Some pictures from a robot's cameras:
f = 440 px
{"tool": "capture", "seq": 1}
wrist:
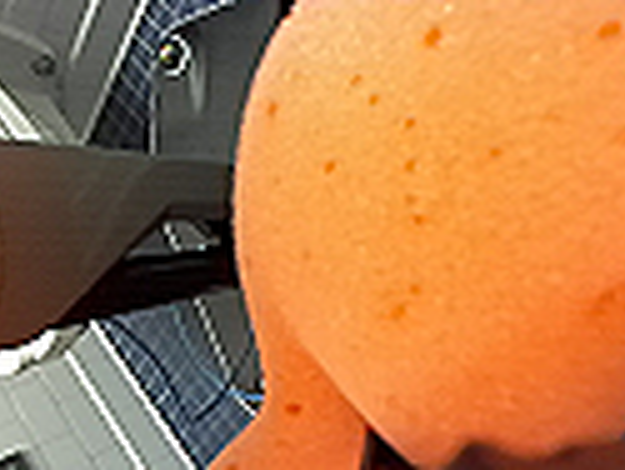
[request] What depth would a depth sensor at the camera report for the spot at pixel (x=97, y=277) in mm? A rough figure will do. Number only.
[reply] 182
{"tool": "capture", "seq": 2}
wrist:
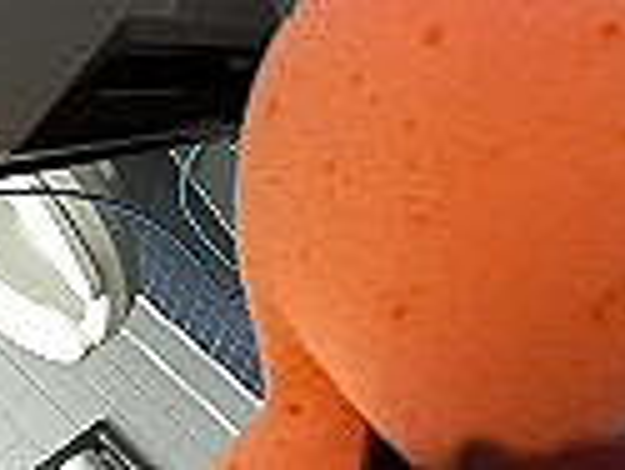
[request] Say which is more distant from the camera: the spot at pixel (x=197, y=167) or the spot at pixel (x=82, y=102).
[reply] spot at pixel (x=197, y=167)
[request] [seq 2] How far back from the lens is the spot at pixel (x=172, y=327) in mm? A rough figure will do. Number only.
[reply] 1134
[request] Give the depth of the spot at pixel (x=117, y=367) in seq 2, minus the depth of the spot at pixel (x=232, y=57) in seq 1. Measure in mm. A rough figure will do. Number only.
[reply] 454
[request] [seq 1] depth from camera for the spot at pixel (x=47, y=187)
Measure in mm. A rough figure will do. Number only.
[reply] 164
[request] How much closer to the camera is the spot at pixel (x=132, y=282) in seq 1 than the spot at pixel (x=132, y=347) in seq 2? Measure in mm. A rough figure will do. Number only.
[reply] 871
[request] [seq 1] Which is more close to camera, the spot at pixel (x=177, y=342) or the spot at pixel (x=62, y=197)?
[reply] spot at pixel (x=62, y=197)
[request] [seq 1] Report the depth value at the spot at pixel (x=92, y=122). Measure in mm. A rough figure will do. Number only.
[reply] 1211
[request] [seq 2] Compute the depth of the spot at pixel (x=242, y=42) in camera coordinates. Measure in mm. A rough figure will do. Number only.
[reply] 258
